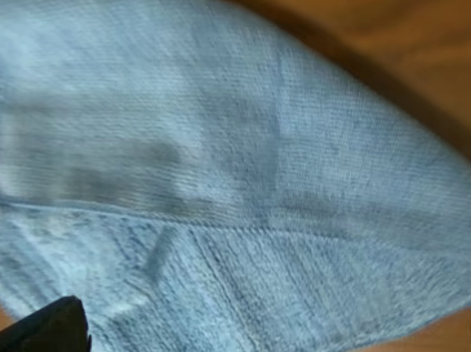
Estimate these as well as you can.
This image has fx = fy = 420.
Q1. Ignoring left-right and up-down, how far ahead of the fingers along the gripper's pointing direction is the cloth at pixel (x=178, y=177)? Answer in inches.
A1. 3.5

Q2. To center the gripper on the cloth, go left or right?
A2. left

